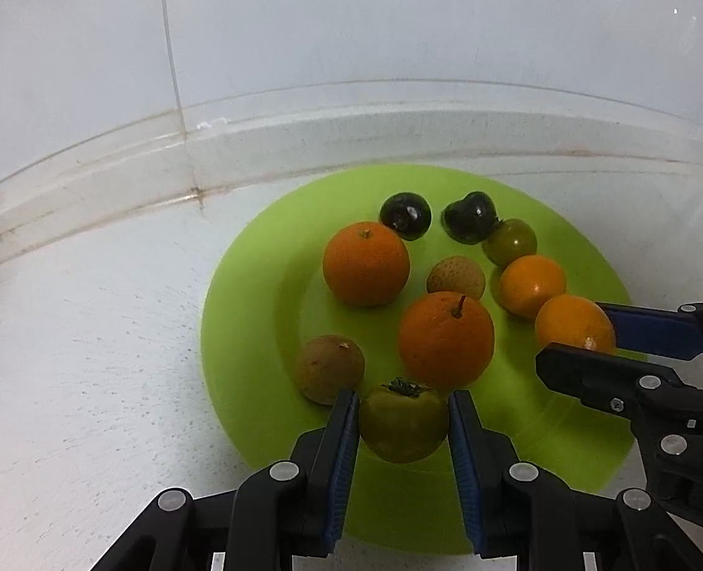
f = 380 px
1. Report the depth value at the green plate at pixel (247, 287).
7.0 in.
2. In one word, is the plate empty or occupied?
Occupied.
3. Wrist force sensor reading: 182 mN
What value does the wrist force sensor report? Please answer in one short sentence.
The wrist force sensor reports 182 mN.
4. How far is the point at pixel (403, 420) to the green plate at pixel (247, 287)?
4.1 in.
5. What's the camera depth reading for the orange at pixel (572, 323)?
5.0 in.
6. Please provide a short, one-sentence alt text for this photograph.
Black gripper jaws reach towards an assortment of round fruits on a green plate.
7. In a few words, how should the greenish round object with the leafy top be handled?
Gently, to avoid bruising it.
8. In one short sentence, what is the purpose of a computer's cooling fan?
A cooling fan moves air to carry heat away from the computer's components.
